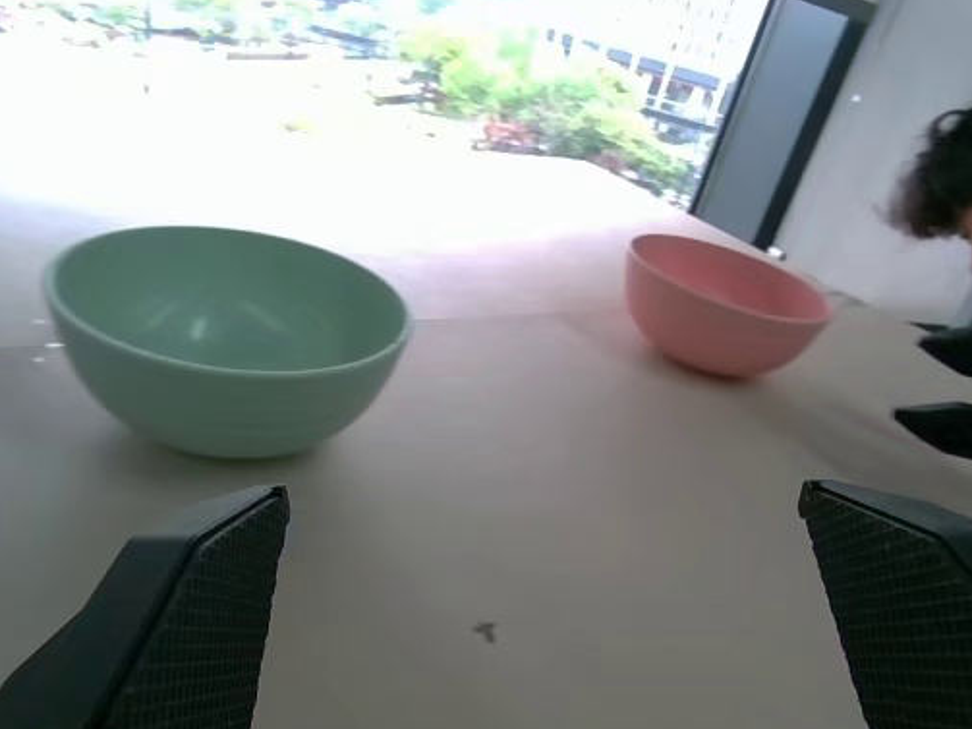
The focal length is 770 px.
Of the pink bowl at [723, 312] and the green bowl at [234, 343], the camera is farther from the pink bowl.
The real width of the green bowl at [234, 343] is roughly 10.7 centimetres.
